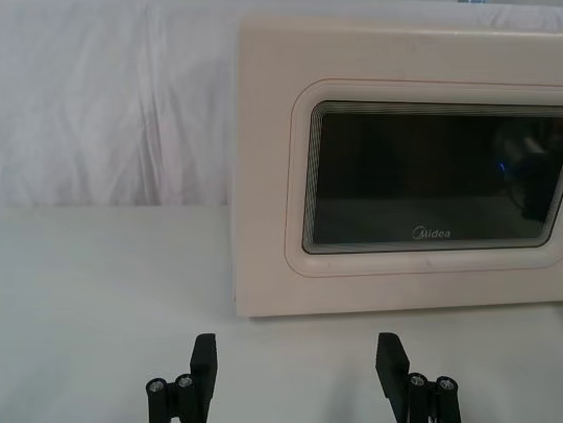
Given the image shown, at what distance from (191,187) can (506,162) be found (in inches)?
19.32

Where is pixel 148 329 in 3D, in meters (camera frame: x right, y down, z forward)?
(-0.118, 0.105, 0.366)

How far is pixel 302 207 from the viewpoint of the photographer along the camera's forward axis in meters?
0.321

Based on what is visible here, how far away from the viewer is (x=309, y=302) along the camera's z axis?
0.358 meters

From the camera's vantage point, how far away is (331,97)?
0.288 metres

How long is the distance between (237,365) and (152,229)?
10.87 inches

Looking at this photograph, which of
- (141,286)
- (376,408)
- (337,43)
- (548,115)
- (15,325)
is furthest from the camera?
(141,286)

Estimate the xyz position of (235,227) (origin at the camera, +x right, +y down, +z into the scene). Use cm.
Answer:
(-3.6, 1.2, 32.0)

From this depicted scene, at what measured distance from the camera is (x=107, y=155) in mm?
656

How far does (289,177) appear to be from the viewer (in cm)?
30.8

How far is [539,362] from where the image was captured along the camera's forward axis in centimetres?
34.1

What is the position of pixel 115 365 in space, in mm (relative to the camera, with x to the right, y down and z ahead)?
(-132, 122, 326)

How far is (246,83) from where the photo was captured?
27.8cm

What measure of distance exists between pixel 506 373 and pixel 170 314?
0.289 m

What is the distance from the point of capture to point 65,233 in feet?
1.721

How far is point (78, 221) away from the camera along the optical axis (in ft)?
1.834

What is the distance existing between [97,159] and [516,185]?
0.585 metres

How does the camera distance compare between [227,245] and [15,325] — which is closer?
[15,325]

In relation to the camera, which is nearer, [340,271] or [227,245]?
[340,271]

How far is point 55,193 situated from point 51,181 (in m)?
0.022

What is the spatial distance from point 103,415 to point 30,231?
336mm

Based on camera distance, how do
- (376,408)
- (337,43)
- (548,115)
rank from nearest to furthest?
(337,43) → (376,408) → (548,115)

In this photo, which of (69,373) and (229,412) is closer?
(229,412)
